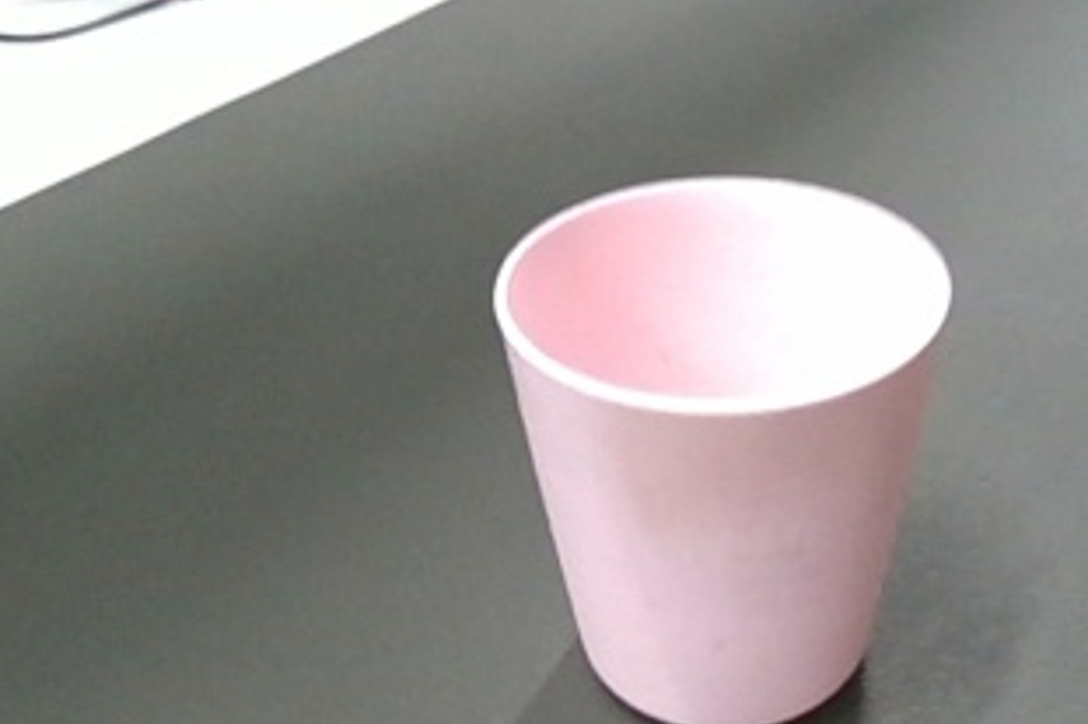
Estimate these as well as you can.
Question: Let me know the length of the pink cup at x=715, y=337. Roughly is fine.
Answer: The estimated length of the pink cup at x=715, y=337 is 100 mm.

Question: What's the depth to the pink cup at x=715, y=337? Roughly is fine.
Answer: From where the picture was taken, the pink cup at x=715, y=337 is about 263 mm away.

Question: teleop here, will the pink cup at x=715, y=337 fit between the pads at 100 mm open?
Answer: yes

